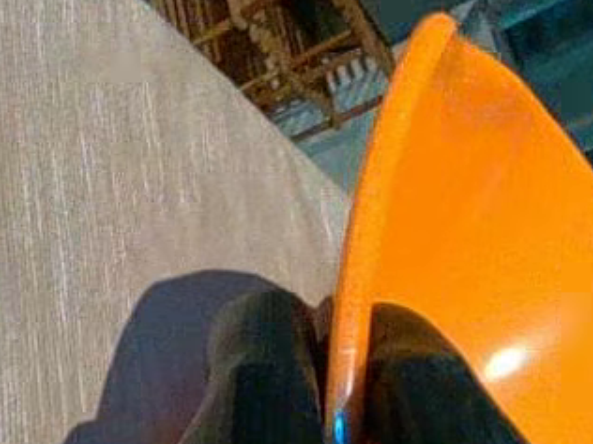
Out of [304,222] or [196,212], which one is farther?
[304,222]

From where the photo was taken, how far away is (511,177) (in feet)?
0.558

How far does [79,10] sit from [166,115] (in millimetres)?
35

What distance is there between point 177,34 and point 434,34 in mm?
126

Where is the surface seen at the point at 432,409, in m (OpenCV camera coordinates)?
(0.013, 0.017, 0.069)

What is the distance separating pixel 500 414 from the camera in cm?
7.0

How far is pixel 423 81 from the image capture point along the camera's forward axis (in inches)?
4.10

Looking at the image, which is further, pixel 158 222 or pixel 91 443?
pixel 158 222

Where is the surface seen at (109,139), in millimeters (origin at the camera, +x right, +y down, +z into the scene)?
(-42, -19, 172)

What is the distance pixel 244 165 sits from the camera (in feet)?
0.788

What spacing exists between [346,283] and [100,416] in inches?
2.84

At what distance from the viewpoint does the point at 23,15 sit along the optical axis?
158mm

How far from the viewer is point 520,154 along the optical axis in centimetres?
16.8

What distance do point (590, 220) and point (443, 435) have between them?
147 millimetres

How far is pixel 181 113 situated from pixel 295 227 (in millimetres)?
70

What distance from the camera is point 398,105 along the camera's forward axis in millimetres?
99

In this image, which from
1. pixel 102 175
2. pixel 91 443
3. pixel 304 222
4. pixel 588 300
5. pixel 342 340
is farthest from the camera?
pixel 304 222

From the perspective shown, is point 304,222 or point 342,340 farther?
point 304,222

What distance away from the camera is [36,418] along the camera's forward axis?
121 mm

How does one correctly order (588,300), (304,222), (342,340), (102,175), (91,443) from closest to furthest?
(342,340), (91,443), (102,175), (588,300), (304,222)

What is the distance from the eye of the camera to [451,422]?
0.222ft

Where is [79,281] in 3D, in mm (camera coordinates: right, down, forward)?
(-42, 12, 144)
